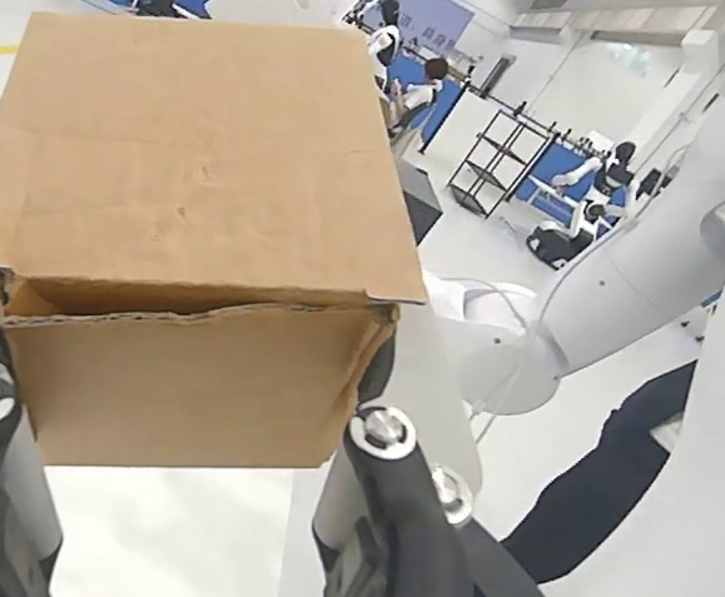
depth of pixel (614, 14) 848.7 centimeters
How far apart are pixel (182, 0) and pixel (720, 412) in real space, point to point? 780.1 centimeters
What's the depth to pixel (341, 114)? 12.5 centimeters
How far does the camera sit from pixel (112, 461)? 13.3 centimeters
Find the distance between pixel (567, 357) and pixel (341, 114). 54.0 centimeters
Which one is closer up, pixel (182, 0) or pixel (720, 412)? Pixel (720, 412)
Is pixel (297, 19) further back in the scene than pixel (567, 357)? Yes
